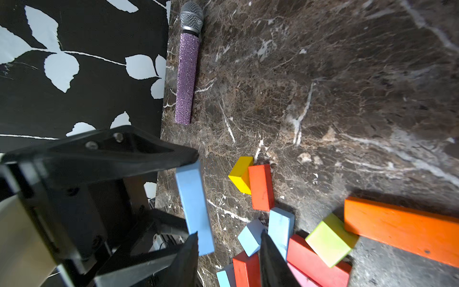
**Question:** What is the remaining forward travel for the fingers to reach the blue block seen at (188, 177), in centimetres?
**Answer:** 1.6

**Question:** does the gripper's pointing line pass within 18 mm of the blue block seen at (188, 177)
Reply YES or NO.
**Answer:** NO

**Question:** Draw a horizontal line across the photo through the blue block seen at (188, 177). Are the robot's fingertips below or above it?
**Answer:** below

